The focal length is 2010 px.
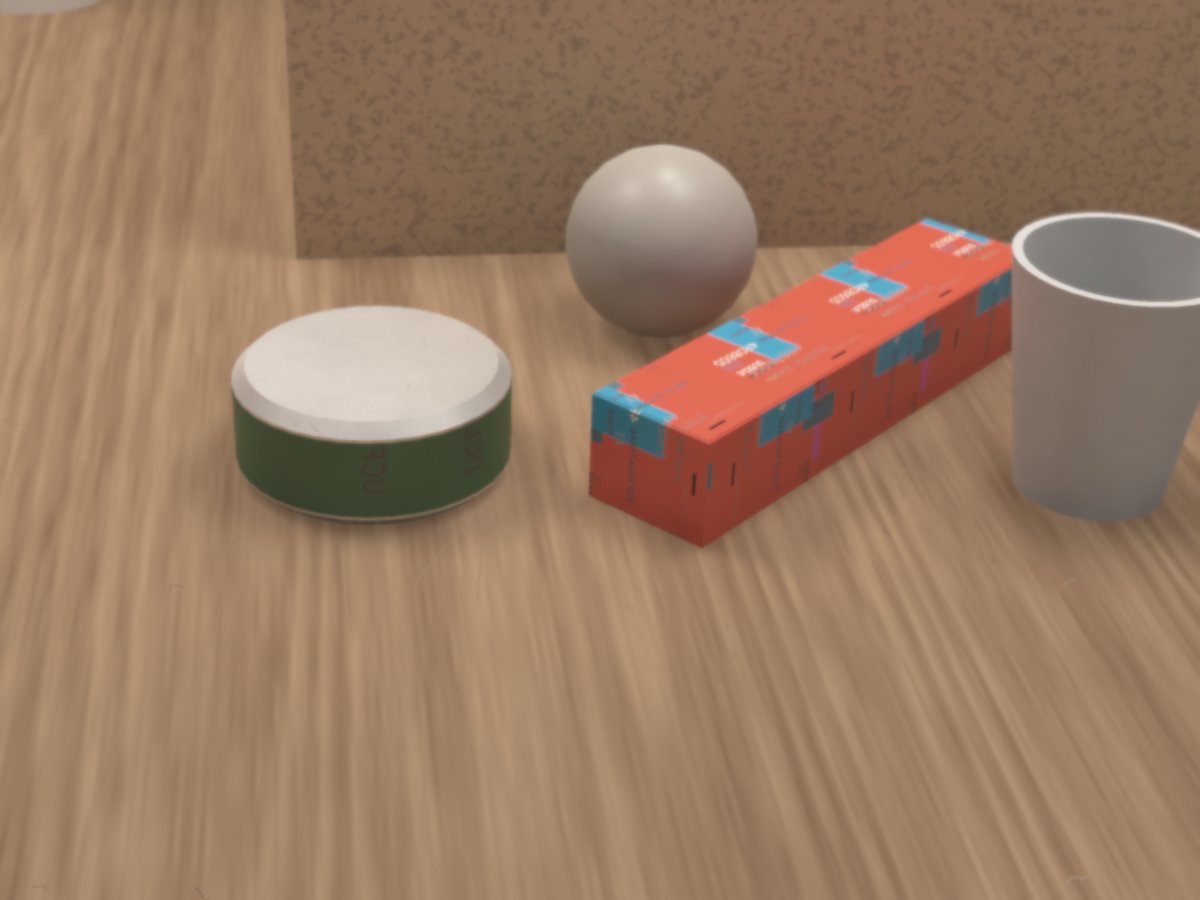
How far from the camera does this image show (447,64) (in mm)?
728

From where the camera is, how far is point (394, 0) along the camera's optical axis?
71.3cm

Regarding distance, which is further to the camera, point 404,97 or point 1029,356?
point 404,97

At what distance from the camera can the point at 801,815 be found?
48.5 cm

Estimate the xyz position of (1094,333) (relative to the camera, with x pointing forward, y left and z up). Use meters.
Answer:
(0.573, -0.141, 0.033)

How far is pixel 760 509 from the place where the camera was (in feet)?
1.990

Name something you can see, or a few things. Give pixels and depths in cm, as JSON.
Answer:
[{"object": "can", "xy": [372, 414], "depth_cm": 58.1}, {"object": "box", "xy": [799, 381], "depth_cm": 60.4}]

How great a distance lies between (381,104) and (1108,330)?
11.47 inches

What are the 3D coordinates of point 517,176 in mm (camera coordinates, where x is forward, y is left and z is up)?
(753, 31, 103)

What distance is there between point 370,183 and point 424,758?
1.003 ft

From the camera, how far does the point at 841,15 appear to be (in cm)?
73.8

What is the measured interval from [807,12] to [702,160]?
0.296 feet

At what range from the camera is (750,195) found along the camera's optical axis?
0.769 meters

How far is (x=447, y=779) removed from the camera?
0.493 meters

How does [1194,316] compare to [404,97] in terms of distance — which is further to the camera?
[404,97]

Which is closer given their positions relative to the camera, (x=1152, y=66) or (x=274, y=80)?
(x=1152, y=66)

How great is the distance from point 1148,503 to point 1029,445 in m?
0.040

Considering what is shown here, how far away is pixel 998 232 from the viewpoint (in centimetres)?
79.1
